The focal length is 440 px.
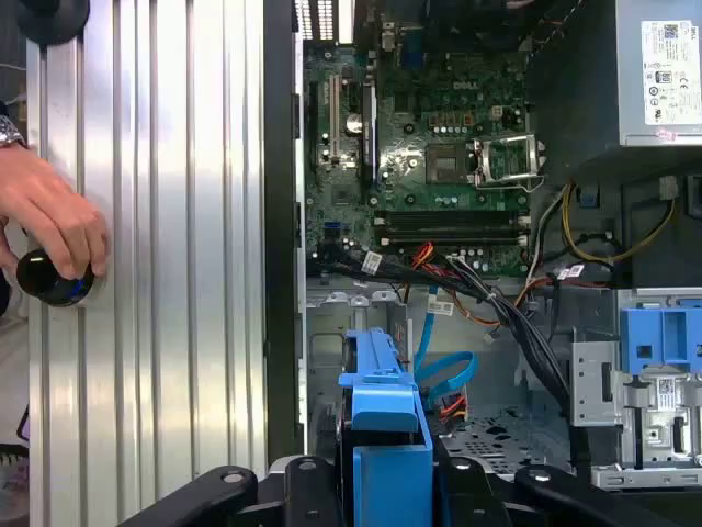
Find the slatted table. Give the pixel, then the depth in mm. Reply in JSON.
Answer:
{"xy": [166, 276], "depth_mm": 469}

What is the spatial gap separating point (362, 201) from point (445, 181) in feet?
0.295

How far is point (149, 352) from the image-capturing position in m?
0.467

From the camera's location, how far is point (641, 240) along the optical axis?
1.463ft

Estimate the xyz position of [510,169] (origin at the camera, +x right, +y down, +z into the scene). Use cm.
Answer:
(17.1, -10.4, 45.8)

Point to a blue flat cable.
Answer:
(449,368)

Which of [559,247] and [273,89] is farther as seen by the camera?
[559,247]

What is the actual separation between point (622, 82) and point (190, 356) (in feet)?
1.533

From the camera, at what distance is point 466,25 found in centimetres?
40.6

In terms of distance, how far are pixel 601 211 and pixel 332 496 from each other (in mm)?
482

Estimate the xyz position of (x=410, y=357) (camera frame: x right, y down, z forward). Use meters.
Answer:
(0.047, 0.066, 0.325)

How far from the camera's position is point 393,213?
44.8 cm

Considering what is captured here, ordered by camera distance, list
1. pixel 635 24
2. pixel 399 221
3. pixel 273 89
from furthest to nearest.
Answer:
1. pixel 399 221
2. pixel 635 24
3. pixel 273 89

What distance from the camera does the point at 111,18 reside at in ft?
1.555

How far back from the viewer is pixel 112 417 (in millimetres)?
465

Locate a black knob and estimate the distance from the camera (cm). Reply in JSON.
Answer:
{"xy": [49, 280], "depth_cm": 41.6}

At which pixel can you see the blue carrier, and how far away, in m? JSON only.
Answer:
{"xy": [383, 422], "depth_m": 0.116}

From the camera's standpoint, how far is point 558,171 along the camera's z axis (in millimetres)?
411

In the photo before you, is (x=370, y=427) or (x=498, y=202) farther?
(x=498, y=202)

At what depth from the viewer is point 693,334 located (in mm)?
298

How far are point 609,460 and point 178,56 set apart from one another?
555 mm
